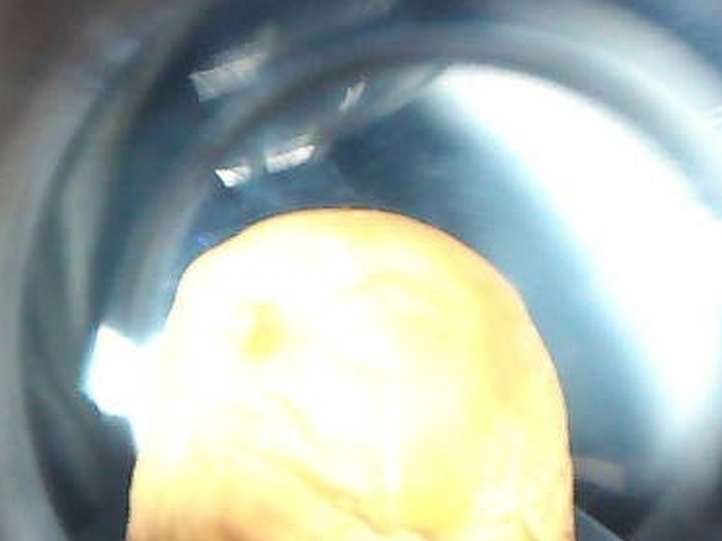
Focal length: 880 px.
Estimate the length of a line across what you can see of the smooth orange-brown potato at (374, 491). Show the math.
Actual size ≈ 4.6 cm
Edges: (133, 491), (571, 491)
Size in pixels = 571 - 133 = 438 px
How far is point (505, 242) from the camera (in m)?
0.18
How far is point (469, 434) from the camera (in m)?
0.09
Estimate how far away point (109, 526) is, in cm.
11.1
